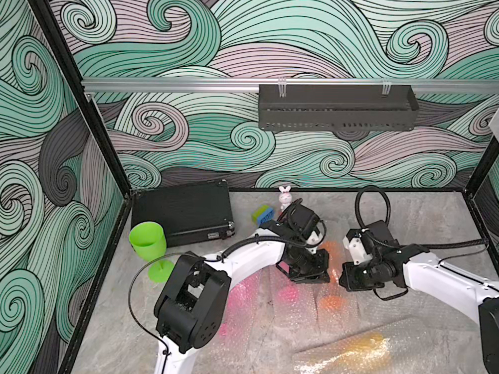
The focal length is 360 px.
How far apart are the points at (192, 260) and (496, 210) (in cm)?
100.2
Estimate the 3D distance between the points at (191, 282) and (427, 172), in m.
0.943
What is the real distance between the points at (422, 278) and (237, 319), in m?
0.442
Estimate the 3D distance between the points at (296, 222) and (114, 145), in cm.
69.9
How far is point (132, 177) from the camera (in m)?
1.235
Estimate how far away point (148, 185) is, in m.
1.261
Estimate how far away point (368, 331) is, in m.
0.844
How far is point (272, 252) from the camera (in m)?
0.703
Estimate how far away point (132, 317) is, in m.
0.529
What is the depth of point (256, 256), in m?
0.639
